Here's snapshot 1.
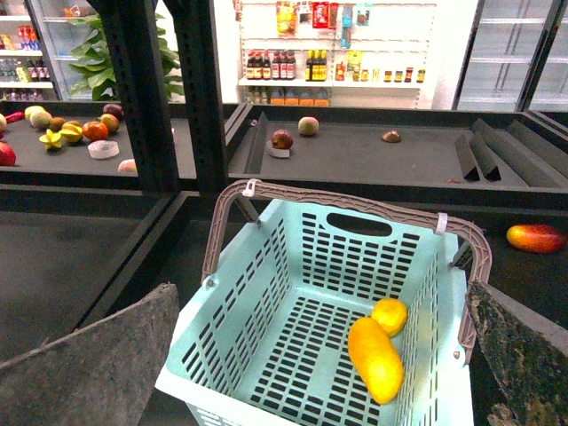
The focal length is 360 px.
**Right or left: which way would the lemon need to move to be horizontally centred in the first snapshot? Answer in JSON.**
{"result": "left"}

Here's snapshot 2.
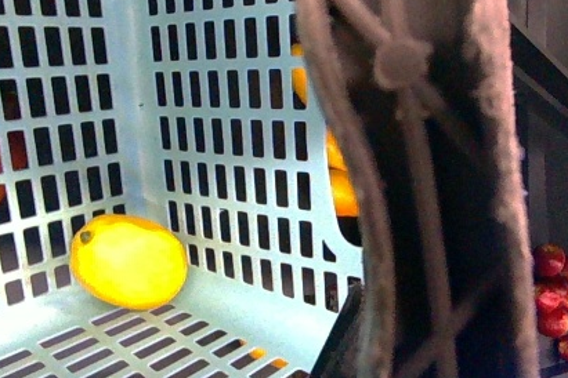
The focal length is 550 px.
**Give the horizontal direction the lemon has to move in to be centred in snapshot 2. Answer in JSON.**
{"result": "right"}

